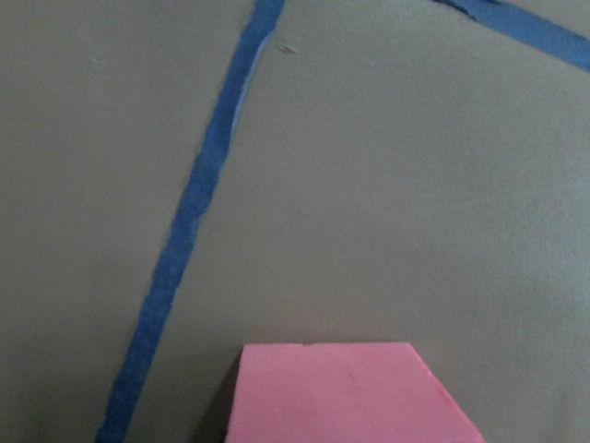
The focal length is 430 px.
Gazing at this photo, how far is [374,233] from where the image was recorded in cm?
15.2

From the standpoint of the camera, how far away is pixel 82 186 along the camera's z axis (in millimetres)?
145

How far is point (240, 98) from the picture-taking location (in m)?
0.145

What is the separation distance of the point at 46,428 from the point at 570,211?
206 millimetres

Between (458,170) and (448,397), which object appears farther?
(458,170)

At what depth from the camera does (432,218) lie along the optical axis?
6.01 inches

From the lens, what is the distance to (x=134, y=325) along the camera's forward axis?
151 millimetres

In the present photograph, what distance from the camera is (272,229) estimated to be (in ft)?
0.493

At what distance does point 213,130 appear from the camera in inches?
5.74

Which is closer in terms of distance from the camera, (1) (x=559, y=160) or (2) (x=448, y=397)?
(2) (x=448, y=397)

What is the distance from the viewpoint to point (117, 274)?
0.489ft

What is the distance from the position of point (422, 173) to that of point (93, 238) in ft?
0.384

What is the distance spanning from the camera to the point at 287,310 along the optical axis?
0.153m

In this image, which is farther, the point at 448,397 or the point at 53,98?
the point at 53,98

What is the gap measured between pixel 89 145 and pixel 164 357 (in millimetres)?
78

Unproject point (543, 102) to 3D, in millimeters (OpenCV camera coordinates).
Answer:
(88, -42, 151)

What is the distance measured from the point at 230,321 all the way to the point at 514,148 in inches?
4.68

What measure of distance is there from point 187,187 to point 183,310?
4.4 centimetres

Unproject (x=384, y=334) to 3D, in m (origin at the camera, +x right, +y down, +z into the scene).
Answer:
(0.032, 0.042, 0.156)

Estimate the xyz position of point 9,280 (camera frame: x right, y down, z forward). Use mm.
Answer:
(-99, 21, 147)

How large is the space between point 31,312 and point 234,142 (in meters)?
0.093
